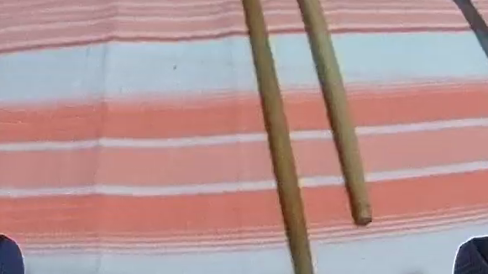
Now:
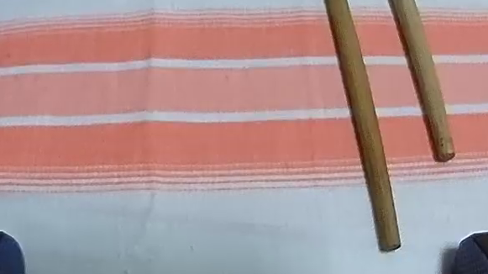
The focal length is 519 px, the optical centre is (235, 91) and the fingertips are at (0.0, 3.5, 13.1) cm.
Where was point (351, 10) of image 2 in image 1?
[281, 89]
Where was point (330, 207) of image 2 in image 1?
[255, 268]
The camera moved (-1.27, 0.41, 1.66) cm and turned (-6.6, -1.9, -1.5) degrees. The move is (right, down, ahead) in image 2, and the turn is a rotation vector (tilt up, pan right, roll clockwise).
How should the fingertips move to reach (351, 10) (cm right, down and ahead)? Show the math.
In image 1: (281, 89)
Lens distortion: too large to triangulate
Estimated depth ≈ 14.2 cm
Right of the camera ≈ 3.3 cm
Down from the camera ≈ -2.3 cm
From the fingertips = (right, down, depth) - fingertips = (3.3, -2.3, 14.2) - (0.0, 3.5, 13.1) = (3.3, -5.8, 1.1) cm
Between the fingers? no
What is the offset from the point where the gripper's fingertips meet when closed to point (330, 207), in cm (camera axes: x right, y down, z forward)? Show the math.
In image 1: (255, 268)
Lens distortion: small
Without the rotation = (255, 268) rotated by (6.6, 1.9, 1.5) degrees = (268, 204)
Parallax in x = 268 - 330 = -62 px
Pixels from centre = 268 - 235 = 33 px
Depth = (focal length · move right - pixels from centre · move ahead) / parallax = (519 · (-1.27) - 33 · 1.66) / (-62) = (-659.13 - 54.78) / (-62) = -713.91 / (-62) = 11.5 cm
Right of the camera ≈ 2.2 cm
Down from the camera ≈ 2.7 cm
From the fingertips = (right, down, depth) - fingertips = (2.2, 2.7, 11.5) - (0.0, 3.5, 13.1) = (2.2, -0.8, -1.6) cm
Between the fingers? maybe
